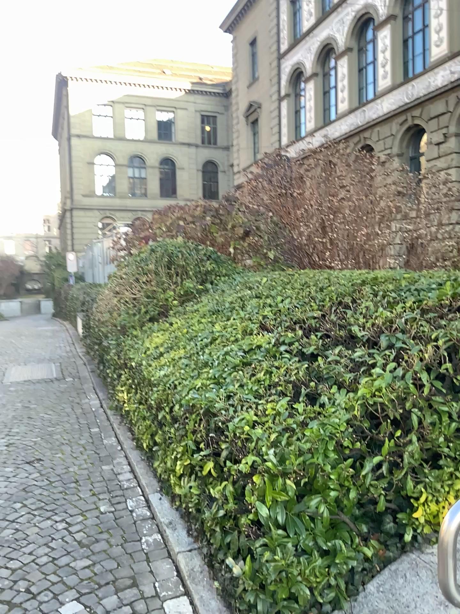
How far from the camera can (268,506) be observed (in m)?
2.19

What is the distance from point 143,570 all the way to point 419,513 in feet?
4.80

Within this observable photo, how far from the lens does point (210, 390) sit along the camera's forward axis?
3.06 m

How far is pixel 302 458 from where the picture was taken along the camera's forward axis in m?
2.12

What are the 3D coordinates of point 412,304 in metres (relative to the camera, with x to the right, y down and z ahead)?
(1.07, 0.03, 2.99)

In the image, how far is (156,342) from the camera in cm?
487

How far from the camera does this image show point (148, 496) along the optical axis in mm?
3578

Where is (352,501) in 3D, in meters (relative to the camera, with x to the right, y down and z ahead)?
(0.52, 0.84, 2.13)

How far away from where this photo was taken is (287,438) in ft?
7.29

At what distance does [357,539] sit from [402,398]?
646 mm

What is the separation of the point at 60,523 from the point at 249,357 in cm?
161

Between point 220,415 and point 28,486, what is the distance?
1967 mm

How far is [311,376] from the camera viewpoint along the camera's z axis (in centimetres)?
265

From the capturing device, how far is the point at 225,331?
4.03 metres

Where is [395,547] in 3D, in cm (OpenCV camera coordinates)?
(74, 110, 227)

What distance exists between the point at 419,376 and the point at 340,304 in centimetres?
118

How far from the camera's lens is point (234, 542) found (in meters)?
2.42

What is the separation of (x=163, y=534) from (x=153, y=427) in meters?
0.97
